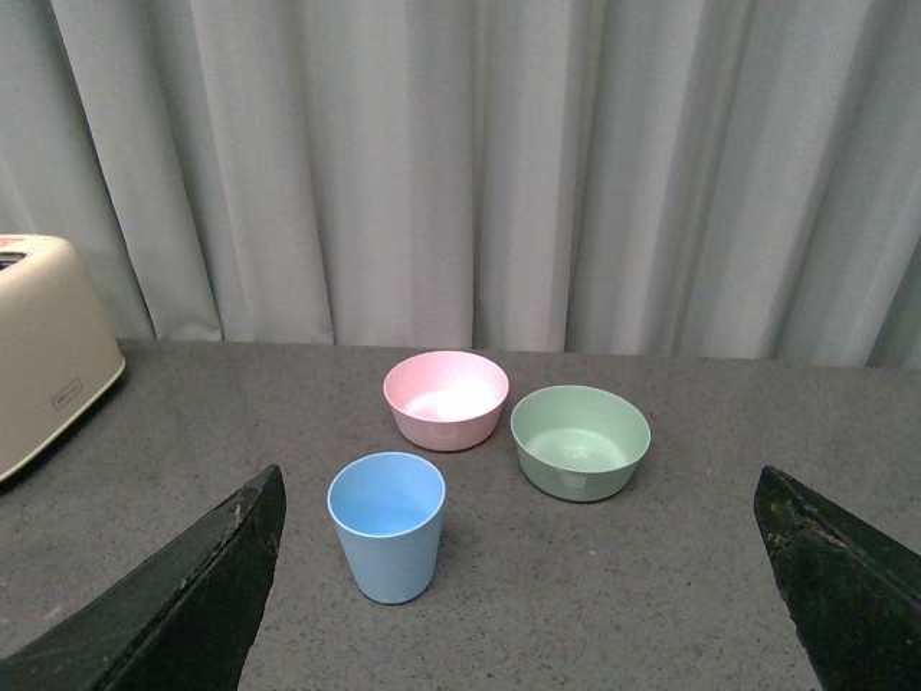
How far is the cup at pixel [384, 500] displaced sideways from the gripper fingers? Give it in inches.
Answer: Maybe 2.5 in to the left.
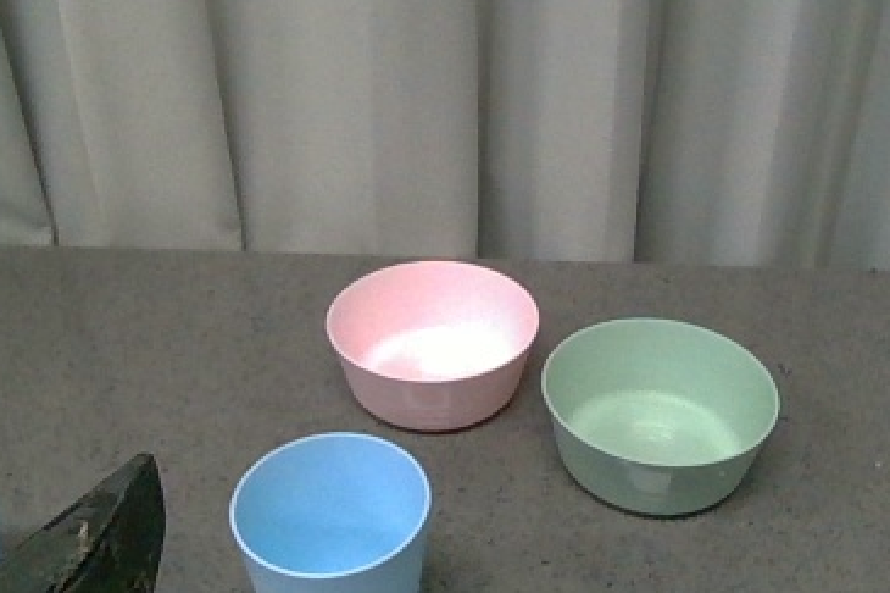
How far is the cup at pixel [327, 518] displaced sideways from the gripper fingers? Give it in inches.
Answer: Maybe 2.6 in to the left.
